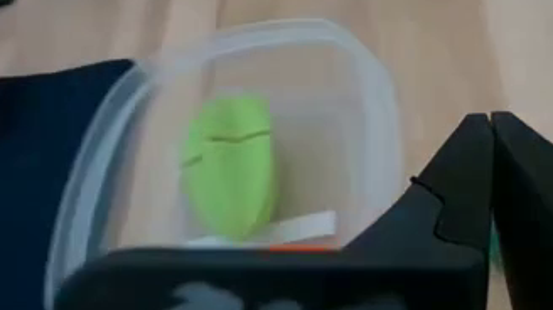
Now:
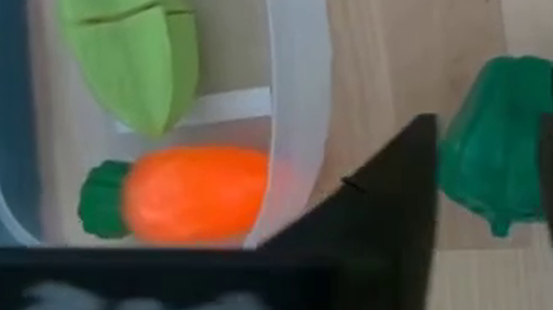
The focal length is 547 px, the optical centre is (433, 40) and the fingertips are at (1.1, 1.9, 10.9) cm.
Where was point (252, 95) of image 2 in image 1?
[318, 218]
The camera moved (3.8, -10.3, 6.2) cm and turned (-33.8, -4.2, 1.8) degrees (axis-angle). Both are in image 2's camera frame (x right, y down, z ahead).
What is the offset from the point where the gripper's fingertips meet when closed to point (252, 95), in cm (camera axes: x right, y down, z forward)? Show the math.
Match in image 1: (318, 218)
Lens distortion: small
Corrected for the turn = (318, 218) rotated by (33.8, 4.2, -1.8) degrees = (362, -112)
Shift in y = -112 - 95 = -207 px
Pixels from centre = -112 - 40 = -152 px
Depth = (focal length * move down - pixels from centre * move ahead) / shift = (547 * (-10.3) - (-152) * 6.2) / (-207) = (-5634.1 - (-942.4)) / (-207) = -4691.7 / (-207) = 22.7 cm
Right of the camera = (x - centre x) * depth / focal length = (252 - 433) * 22.7 / 547 = -7.5 cm
Down from the camera = (y - centre y) * depth / focal length = (95 - 40) * 22.7 / 547 = 2.3 cm
Offset = (right, down, depth) - fingertips = (-7.5, 2.3, 22.7) - (1.1, 1.9, 10.9) = (-8.6, 0.4, 11.8) cm
Between the fingers? no
